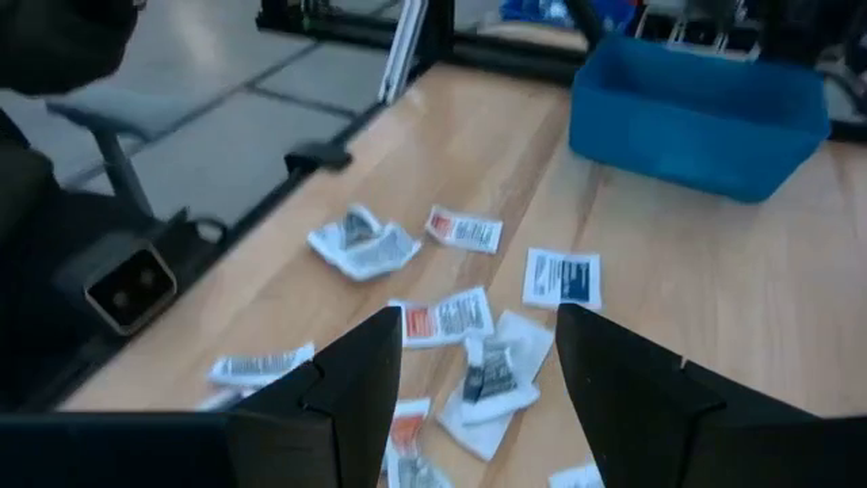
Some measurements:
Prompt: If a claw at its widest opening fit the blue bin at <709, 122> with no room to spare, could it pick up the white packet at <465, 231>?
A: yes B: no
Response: A

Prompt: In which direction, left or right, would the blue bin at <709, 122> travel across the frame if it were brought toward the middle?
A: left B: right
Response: A

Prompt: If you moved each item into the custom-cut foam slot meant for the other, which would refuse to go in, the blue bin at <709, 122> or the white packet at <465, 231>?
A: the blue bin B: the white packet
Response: A

